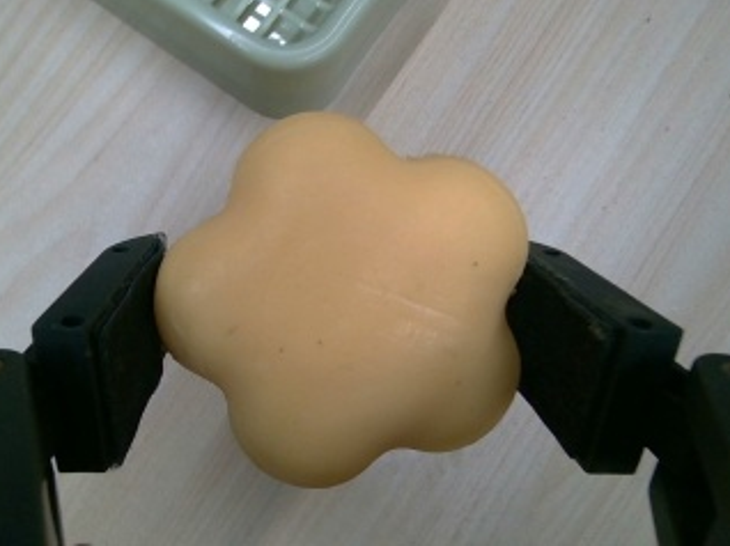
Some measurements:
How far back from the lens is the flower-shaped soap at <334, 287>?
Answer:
7.9 cm
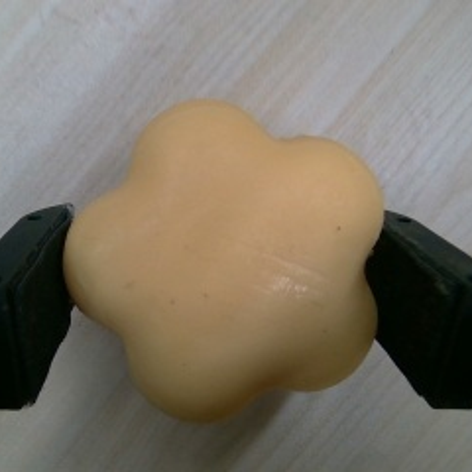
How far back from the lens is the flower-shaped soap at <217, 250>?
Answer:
7.8 cm
